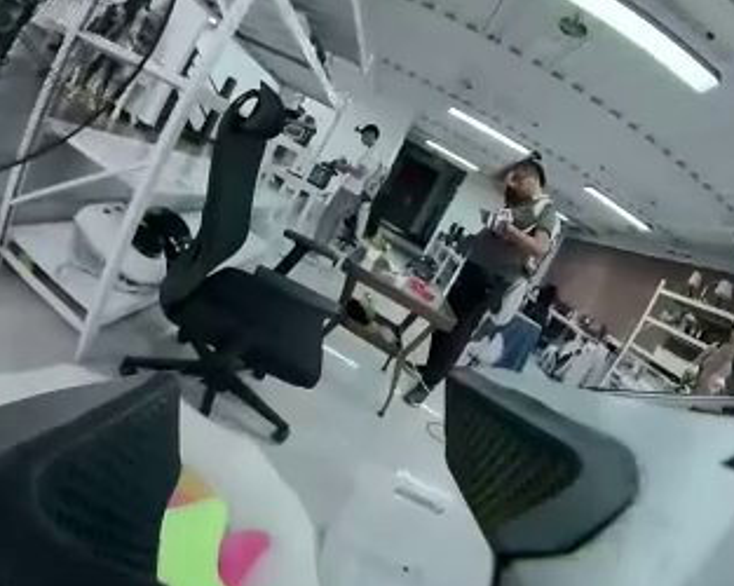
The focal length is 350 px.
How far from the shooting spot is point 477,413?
8.5 centimetres

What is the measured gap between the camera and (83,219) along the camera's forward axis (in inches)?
41.37

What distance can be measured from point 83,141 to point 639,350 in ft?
20.314

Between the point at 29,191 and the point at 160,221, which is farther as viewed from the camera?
the point at 160,221

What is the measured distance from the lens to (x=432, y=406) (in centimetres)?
240.7

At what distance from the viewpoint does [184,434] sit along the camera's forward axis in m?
0.845

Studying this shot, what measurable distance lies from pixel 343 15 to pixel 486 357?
348.4 centimetres

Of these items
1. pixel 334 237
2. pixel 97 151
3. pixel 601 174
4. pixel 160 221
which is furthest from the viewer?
pixel 601 174

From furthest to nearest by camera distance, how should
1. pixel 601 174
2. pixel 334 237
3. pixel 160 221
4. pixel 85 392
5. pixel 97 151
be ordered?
pixel 601 174 > pixel 334 237 > pixel 160 221 > pixel 97 151 > pixel 85 392

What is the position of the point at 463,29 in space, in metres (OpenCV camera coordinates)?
(1.024, -2.485, 2.792)

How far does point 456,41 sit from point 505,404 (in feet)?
13.380

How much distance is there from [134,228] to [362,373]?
164.8 centimetres

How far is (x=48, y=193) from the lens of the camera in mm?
870

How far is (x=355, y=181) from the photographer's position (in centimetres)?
342.8

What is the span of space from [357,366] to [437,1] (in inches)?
123.90

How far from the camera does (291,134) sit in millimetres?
2262

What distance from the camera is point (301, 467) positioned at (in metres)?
1.313

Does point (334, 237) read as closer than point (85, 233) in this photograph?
No

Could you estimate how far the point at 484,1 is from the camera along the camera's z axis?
2226 millimetres

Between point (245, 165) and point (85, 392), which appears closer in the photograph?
point (85, 392)

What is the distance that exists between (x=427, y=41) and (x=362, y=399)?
12.223 ft

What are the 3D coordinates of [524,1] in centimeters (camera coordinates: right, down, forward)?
(129.4, -211.7, 202.3)

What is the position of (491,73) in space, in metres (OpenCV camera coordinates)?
(1.480, -2.373, 3.409)
